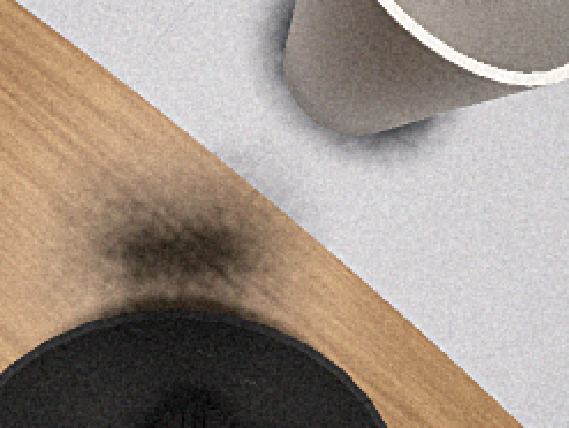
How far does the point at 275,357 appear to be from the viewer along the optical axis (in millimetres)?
181

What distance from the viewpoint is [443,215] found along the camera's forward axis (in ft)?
0.748

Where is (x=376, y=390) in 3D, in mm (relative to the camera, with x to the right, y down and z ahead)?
(40, 72, 215)

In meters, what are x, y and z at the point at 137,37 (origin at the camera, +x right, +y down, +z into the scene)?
(-0.058, -0.073, 0.207)

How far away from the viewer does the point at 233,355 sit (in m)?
0.184

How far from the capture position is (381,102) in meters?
0.158

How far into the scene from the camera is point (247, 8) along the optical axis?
0.218 metres

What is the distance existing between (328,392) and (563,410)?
141mm

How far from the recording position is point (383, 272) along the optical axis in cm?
22.0

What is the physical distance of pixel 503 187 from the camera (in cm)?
23.6

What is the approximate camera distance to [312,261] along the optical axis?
214mm
